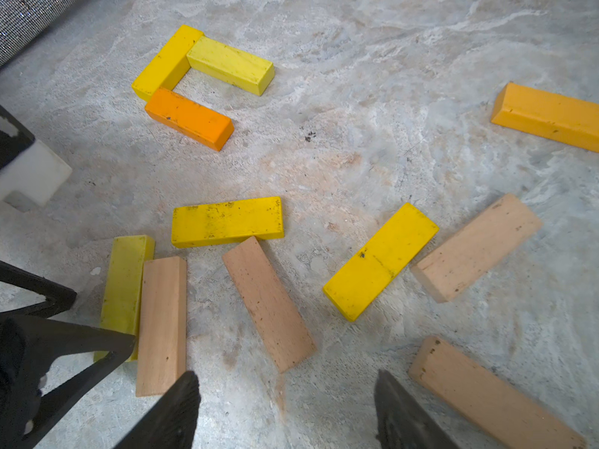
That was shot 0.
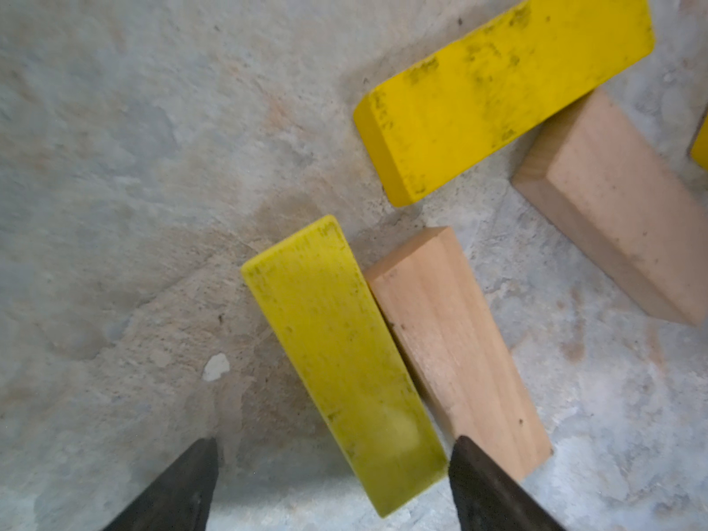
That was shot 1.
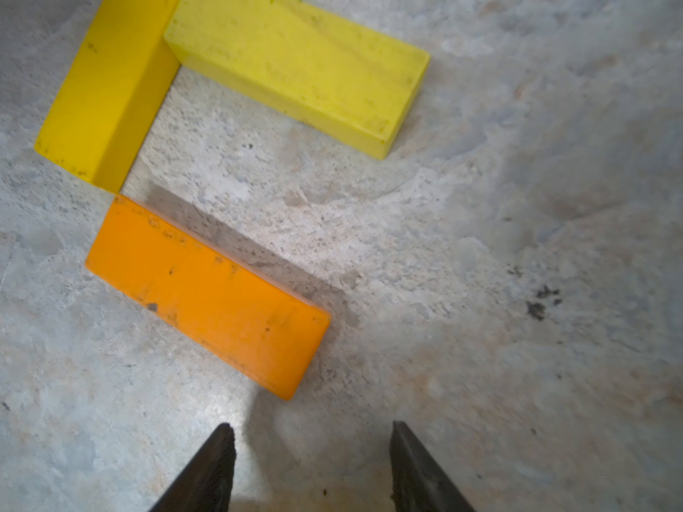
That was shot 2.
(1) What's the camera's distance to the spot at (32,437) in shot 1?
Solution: About 7.4 cm.
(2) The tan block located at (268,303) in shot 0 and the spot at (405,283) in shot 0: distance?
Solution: About 10.3 cm.
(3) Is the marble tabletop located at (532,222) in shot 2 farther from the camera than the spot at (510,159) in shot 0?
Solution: No.
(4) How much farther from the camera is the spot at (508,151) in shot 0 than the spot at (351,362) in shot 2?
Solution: 12.7 cm.
